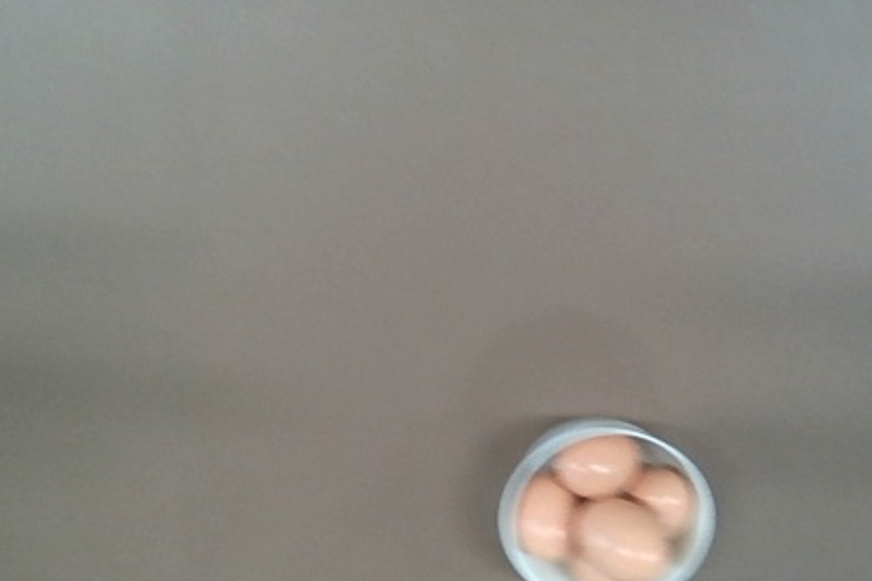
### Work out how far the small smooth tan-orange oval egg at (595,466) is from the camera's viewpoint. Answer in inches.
About 18.3 inches

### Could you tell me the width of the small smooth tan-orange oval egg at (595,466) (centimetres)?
About 3.3 centimetres

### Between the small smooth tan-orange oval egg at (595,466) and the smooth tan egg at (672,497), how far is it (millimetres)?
About 53 millimetres

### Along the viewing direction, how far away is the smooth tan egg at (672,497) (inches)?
About 18.8 inches

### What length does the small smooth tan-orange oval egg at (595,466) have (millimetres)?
About 52 millimetres

